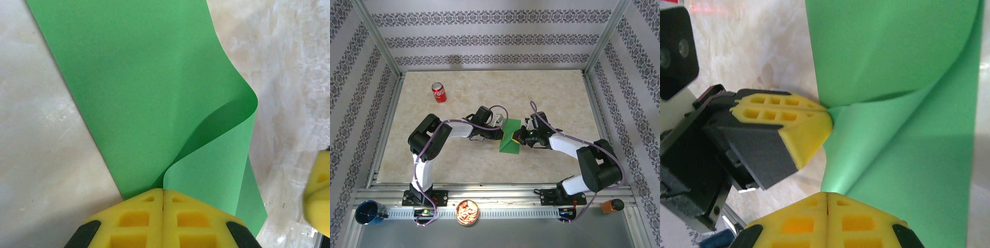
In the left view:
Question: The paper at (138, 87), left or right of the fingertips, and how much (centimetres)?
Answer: Left: 1.1 cm

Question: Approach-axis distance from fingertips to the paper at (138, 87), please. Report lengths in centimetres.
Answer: 1.8 cm

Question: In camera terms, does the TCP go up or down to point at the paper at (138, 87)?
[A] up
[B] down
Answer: [A]

